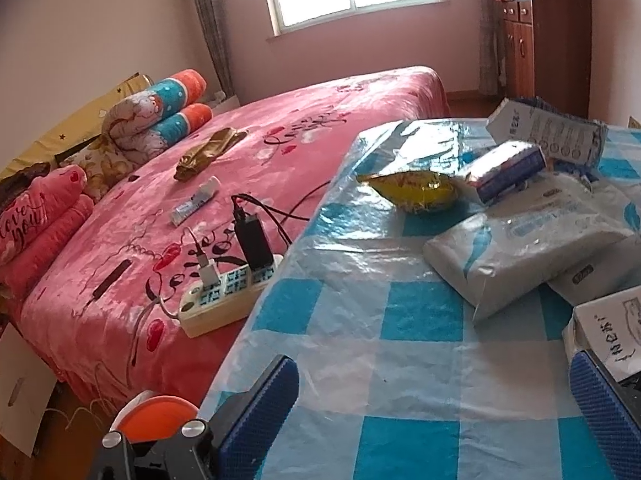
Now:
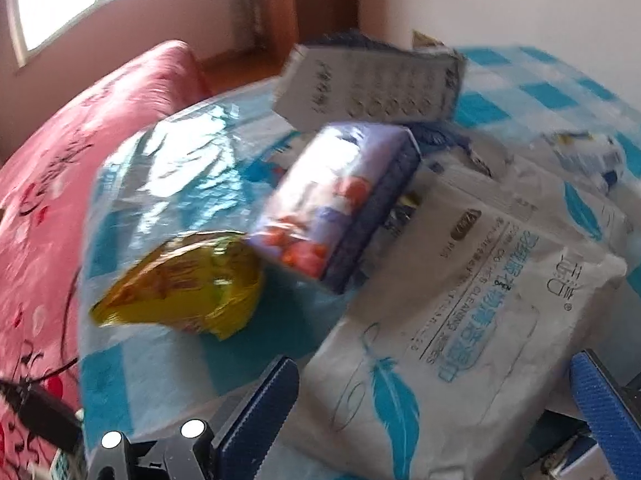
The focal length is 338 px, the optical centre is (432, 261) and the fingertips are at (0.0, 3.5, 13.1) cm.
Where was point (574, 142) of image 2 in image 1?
out of view
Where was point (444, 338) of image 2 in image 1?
[516, 224]
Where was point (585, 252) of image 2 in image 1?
[610, 221]
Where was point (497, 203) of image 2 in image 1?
[574, 191]
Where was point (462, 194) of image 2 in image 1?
[559, 183]
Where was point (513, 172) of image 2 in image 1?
[603, 190]
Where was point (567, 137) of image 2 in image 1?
out of view
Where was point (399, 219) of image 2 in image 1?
[523, 185]
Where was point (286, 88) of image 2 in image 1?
[493, 119]
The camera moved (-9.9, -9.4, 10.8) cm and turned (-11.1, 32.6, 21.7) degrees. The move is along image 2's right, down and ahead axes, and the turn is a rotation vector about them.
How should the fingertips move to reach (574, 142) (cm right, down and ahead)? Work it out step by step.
In image 1: out of view, so can't triangulate
Depth ≈ 21.6 cm
Right of the camera ≈ 10.2 cm
Down from the camera ≈ -8.5 cm
From the fingertips = (right, down, depth) − fingertips = (10.2, -8.5, 21.6) − (0.0, 3.5, 13.1) = (10.2, -12.0, 8.5) cm
If I closed now, would that point be between the fingertips? no
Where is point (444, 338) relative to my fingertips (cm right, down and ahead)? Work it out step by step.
In image 1: (516, 224)
Lens distortion: small
Without the rotation = (516, 224) rotated by (11.1, -32.6, -21.7) degrees = (286, 160)
Shift in y = 160 − 338 = -178 px
Pixels from centre = 160 − 261 = -101 px
Depth = (focal length × move down − pixels from centre × move ahead) / shift = (338 × (-9.4) − (-101) × 10.8) / (-178) = (-3177.2 − (-1090.8)) / (-178) = -2086.4 / (-178) = 11.7 cm
Right of the camera = (x − centre x) × depth / focal length = (444 − 432) × 11.7 / 338 = 0.4 cm
Down from the camera = (y − centre y) × depth / focal length = (338 − 261) × 11.7 / 338 = 2.7 cm
From the fingertips = (right, down, depth) − fingertips = (0.4, 2.7, 11.7) − (0.0, 3.5, 13.1) = (0.4, -0.8, -1.4) cm
If I closed now, would that point be between the fingertips? maybe
